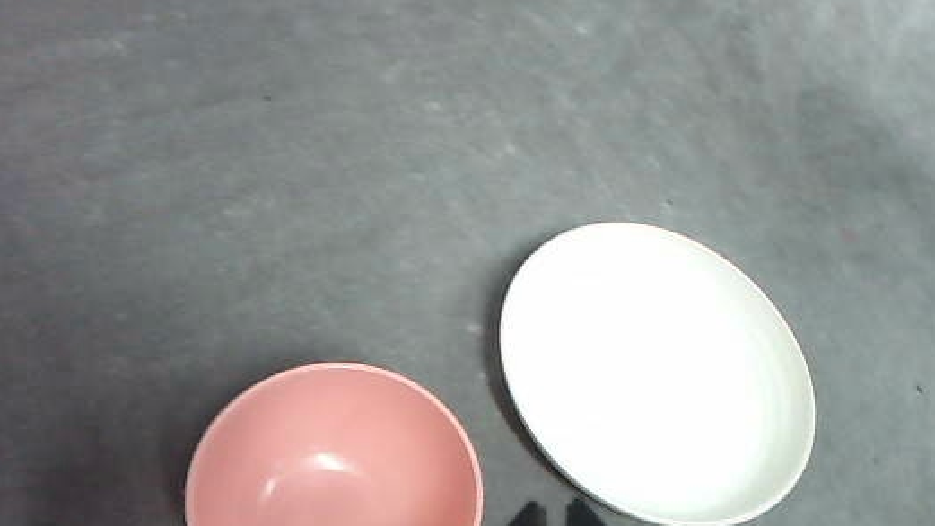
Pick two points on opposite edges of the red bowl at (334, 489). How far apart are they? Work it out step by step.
Physical span ≈ 12.4 cm
Edge pixels: (185, 500), (481, 500)
Apparent span = 481 - 185 = 296 px
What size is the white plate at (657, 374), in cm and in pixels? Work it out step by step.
Physical span ≈ 20.3 cm
Edge pixels: (534, 253), (779, 498)
Apparent span = sqrt((779 - 534)^2 + (498 - 253)^2) = 346 px
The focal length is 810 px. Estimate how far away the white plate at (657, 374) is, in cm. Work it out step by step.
Depth = focal length * physical span / apparent span = 810 * 20.3 / 346 = 47.5 cm
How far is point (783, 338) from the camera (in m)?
0.534
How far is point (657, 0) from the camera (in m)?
0.728
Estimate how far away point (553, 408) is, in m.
0.461
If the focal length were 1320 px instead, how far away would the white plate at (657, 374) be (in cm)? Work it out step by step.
Depth = focal length * physical span / apparent span = 1320 * 20.3 / 346 = 77.4 cm
